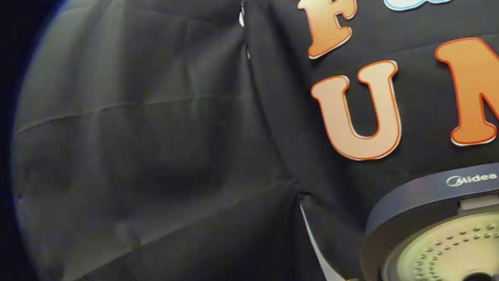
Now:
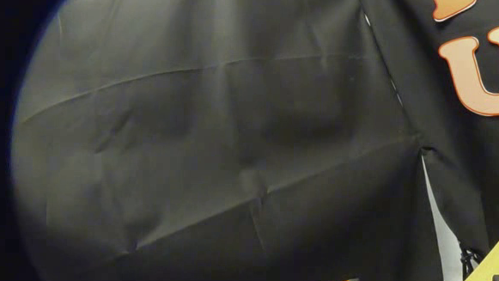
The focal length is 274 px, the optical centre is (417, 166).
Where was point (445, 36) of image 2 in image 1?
[318, 75]
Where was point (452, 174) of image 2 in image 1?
[332, 219]
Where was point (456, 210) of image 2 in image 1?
[340, 255]
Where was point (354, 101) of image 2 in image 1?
[224, 146]
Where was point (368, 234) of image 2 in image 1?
out of view
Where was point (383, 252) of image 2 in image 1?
out of view
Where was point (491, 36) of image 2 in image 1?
[361, 75]
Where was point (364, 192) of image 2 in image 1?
[237, 242]
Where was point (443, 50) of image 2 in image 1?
[315, 90]
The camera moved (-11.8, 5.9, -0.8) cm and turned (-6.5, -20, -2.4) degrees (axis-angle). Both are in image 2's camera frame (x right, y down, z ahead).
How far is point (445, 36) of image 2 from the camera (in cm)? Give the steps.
Same point in image 1: (318, 75)
Lens distortion: too large to triangulate
Estimated depth: about 85.0 cm
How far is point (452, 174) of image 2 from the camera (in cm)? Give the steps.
Same point in image 1: (332, 219)
Lens distortion: too large to triangulate
Estimated depth: about 109.6 cm
